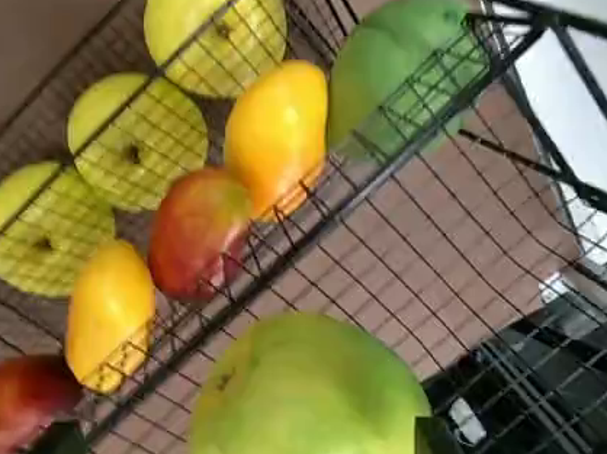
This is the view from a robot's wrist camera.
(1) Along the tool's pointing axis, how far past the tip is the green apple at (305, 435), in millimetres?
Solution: 18 millimetres
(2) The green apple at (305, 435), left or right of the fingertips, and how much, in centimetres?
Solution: 1.5 centimetres right
